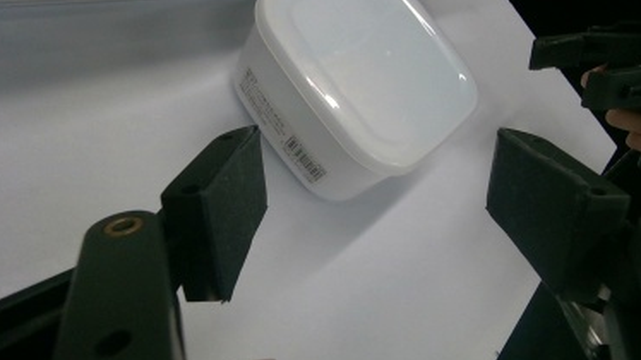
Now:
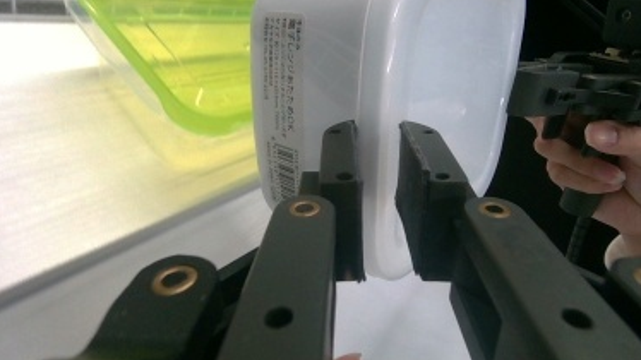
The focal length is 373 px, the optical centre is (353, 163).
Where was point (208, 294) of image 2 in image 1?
on the gripper
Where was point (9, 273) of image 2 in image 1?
out of view
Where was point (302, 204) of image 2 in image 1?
on the gripper
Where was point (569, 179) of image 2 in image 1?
moved
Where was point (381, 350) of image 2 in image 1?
[469, 128]
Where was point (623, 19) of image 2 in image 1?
moved
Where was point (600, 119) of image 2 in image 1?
moved
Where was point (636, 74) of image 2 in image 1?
moved
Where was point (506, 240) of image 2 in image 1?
on the gripper
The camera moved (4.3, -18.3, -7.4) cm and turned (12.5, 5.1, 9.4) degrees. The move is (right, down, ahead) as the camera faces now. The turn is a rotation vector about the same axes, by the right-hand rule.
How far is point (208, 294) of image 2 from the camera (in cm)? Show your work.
In image 1: it moves with the camera, so can't triangulate
Depth by eye ≈ 5.6 cm
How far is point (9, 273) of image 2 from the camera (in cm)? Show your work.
In image 1: out of view, so can't triangulate
Depth by eye ≈ 27.3 cm
